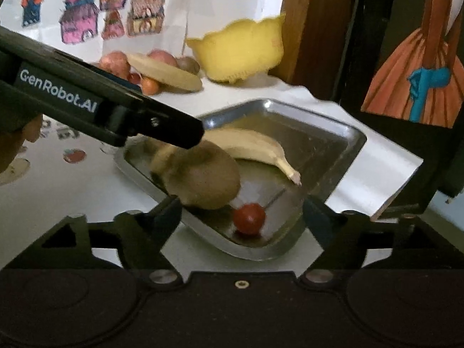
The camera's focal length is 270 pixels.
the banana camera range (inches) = 11.3
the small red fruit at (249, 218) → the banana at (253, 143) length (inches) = 4.3
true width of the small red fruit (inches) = 1.0
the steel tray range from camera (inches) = 14.7
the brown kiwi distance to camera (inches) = 7.8
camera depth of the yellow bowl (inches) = 18.2
